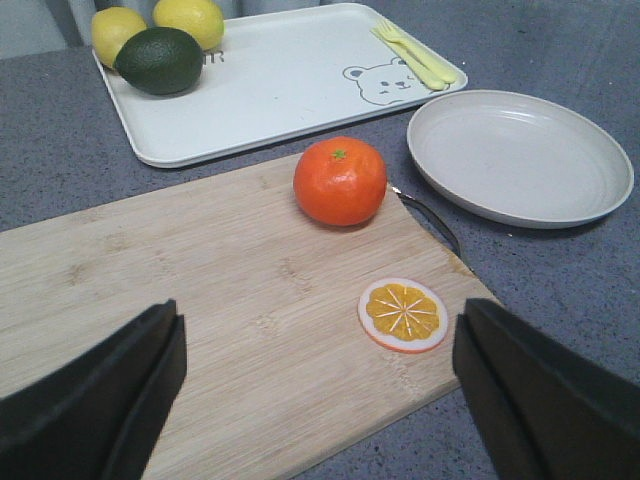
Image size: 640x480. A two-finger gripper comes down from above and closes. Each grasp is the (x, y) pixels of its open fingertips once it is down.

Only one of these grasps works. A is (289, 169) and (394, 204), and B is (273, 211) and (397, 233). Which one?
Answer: A

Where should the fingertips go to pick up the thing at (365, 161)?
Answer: [[280, 182], [397, 195]]

